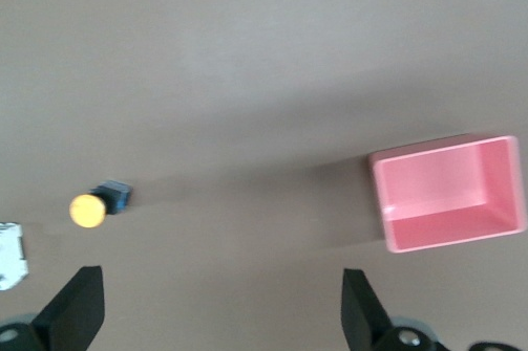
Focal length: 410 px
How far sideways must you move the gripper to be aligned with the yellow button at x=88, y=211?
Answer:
left 174 mm
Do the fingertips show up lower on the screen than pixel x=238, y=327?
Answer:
no
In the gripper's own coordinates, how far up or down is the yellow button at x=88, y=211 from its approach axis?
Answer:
down 65 mm
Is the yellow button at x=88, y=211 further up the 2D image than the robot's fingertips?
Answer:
yes
